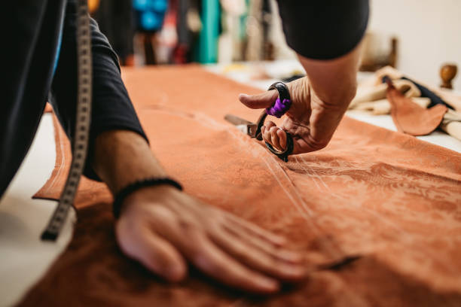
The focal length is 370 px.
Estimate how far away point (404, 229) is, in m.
0.37
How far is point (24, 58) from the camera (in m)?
0.37
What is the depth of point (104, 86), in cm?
42.5
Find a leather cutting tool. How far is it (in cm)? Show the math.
Position in the image: (261, 122)
Endpoints: (269, 87), (283, 160)
Apparent span = √((283 - 269)² + (160 - 87)²) = 74 px
True span ≈ 12.5 cm
Depth = focal length · true span / apparent span = 370 · 12.5 / 74 = 62.5 cm
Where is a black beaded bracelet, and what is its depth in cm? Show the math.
Position in the image: (138, 186)
Endpoints: (114, 201), (170, 178)
Apparent span = √((170 - 114)² + (201 - 178)²) = 61 px
True span ≈ 5.8 cm
Depth = focal length · true span / apparent span = 370 · 5.8 / 61 = 35.2 cm
